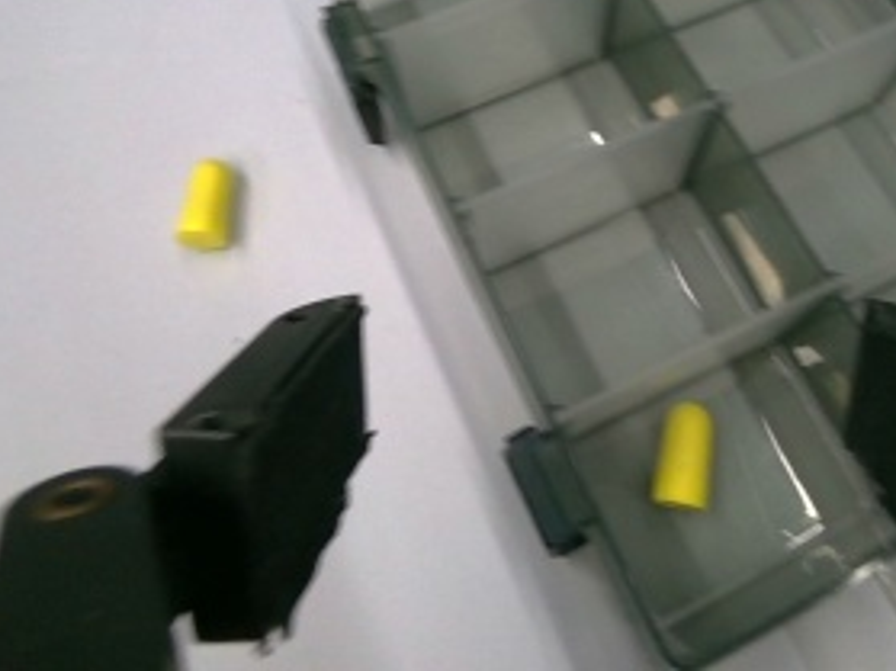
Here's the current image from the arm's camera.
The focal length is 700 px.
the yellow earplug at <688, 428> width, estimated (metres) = 0.01
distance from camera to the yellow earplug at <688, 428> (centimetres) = 16
